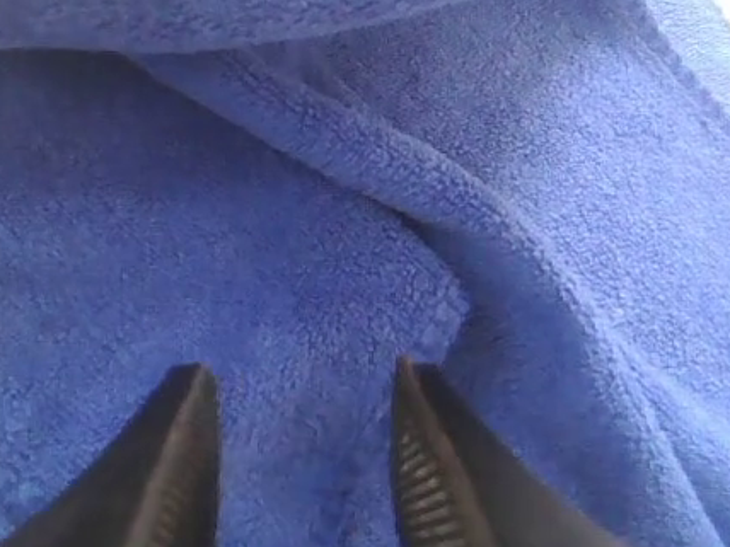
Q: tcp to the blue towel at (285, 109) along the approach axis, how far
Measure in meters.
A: 0.059 meters in the pointing direction.
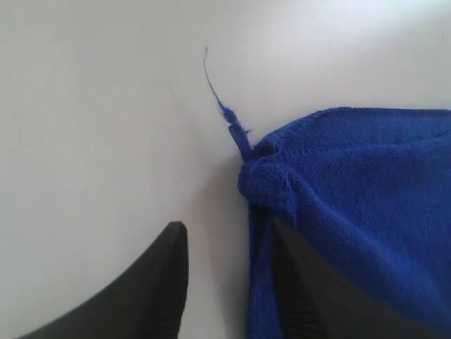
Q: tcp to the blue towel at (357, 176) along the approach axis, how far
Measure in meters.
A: 0.089 meters in the pointing direction.
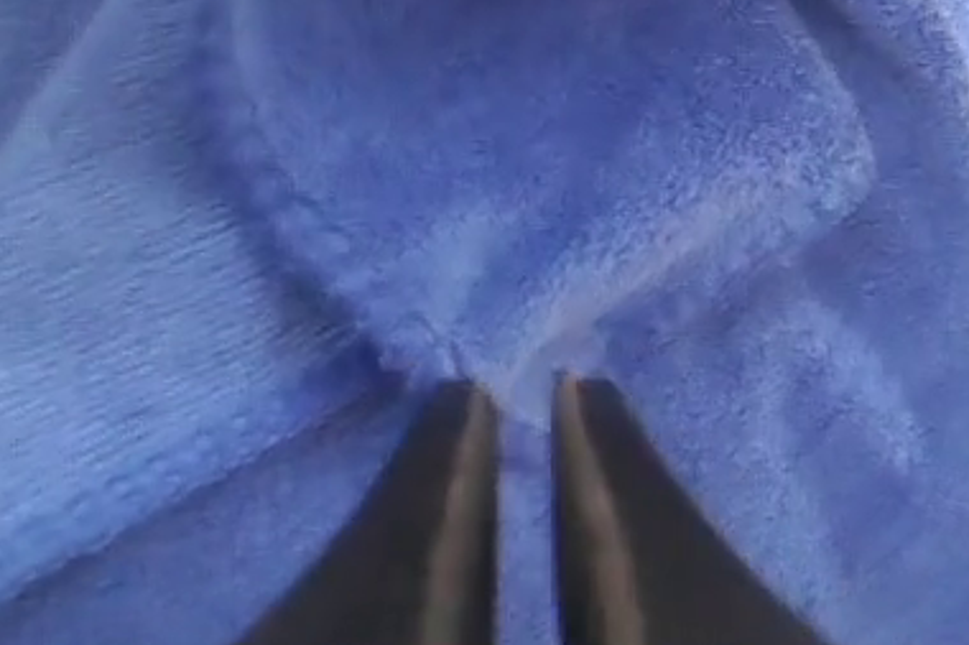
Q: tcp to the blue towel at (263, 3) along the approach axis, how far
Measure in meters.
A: 0.050 meters in the pointing direction.
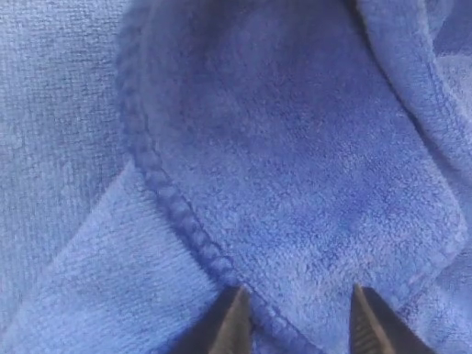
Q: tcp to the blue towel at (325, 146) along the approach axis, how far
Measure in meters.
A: 0.053 meters in the pointing direction.
